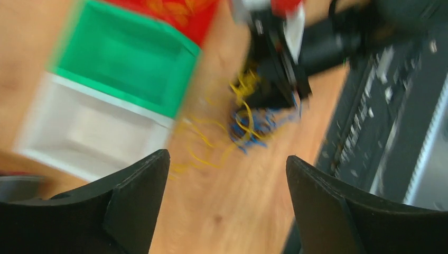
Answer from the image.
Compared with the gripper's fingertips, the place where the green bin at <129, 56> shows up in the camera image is higher.
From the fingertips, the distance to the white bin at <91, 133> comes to 34 cm.
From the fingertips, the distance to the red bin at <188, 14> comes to 33 cm.
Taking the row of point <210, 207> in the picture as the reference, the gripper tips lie above it.
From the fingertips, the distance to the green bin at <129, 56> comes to 34 cm.
